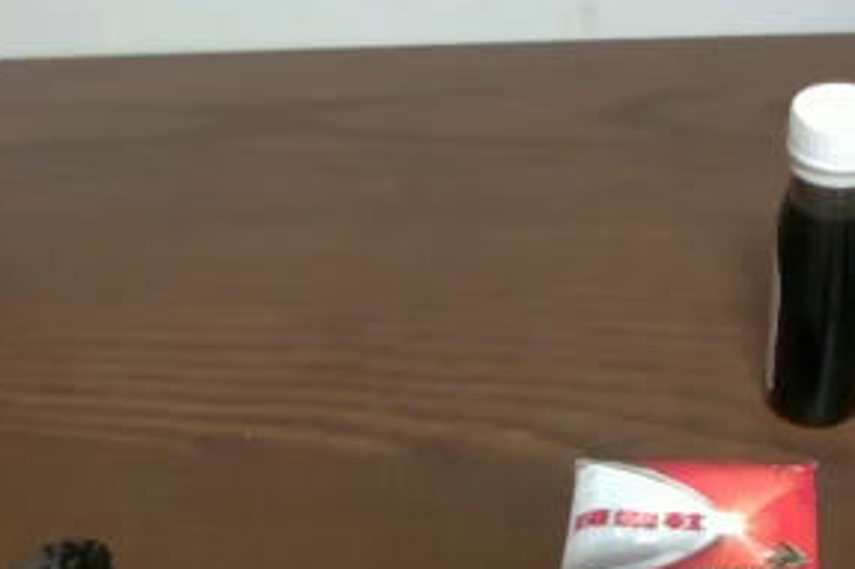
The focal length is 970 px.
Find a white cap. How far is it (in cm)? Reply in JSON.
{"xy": [838, 114], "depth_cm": 27.4}
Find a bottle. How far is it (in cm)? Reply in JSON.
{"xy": [826, 221], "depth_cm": 28.9}
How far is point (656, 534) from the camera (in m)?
0.22
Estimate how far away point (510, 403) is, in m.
0.35
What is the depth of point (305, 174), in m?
0.49
